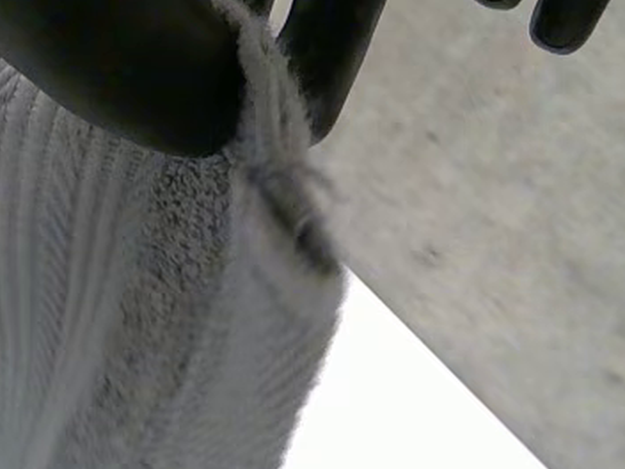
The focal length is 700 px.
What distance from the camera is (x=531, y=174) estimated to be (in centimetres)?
66.7

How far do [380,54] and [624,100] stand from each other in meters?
0.247

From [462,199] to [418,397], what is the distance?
197 mm

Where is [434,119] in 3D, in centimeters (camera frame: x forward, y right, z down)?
(71.4, 12.3, -11.7)

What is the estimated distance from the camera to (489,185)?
68.9cm

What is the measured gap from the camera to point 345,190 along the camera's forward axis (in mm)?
772

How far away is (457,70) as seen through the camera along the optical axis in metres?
0.699

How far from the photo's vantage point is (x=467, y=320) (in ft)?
2.325

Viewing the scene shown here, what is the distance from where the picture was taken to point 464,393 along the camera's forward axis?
0.697 metres

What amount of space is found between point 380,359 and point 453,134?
23.5 cm

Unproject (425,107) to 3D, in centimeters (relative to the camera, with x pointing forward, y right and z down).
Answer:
(71.9, 11.5, -13.1)

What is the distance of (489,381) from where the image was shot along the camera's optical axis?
701mm

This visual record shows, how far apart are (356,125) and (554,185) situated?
219 mm

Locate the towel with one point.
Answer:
(82,297)

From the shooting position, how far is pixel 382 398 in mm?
631
